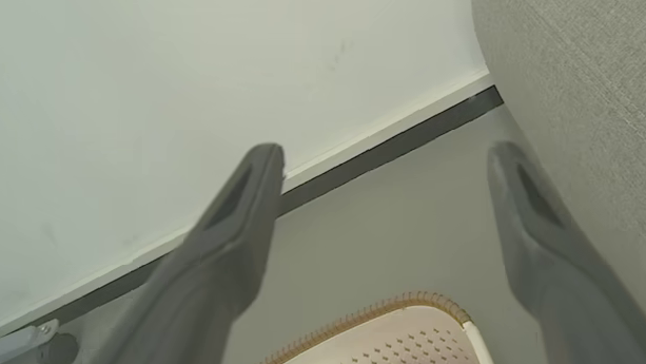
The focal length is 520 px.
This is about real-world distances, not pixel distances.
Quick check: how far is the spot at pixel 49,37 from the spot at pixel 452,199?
roughly 22.6in
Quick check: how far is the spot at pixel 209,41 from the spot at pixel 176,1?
roughly 2.5in
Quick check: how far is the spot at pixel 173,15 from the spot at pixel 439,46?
roughly 14.0in
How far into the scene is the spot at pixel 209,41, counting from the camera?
The depth is 27.5in.
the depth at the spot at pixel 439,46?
The depth is 27.4in.
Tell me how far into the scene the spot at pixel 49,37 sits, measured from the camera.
27.6in, roughly.
